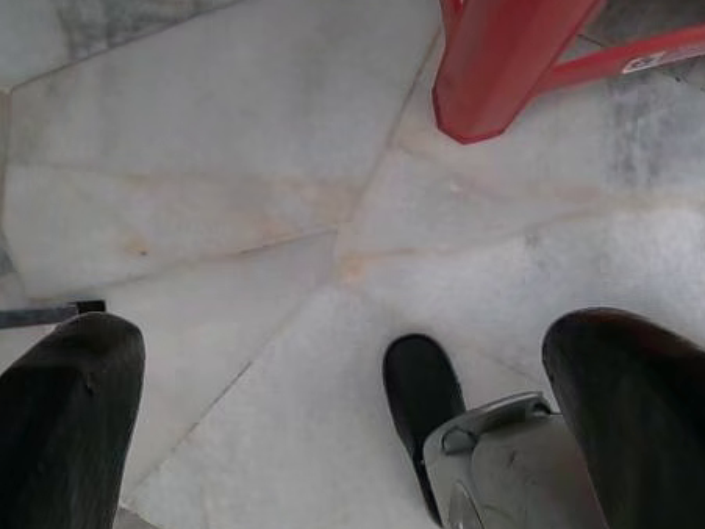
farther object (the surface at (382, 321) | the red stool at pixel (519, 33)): The surface at (382, 321)
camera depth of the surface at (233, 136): 64.7 cm
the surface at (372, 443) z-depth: 62.6 cm
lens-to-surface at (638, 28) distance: 63.6 cm
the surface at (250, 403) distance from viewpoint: 63.4 cm
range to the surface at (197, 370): 63.9 cm
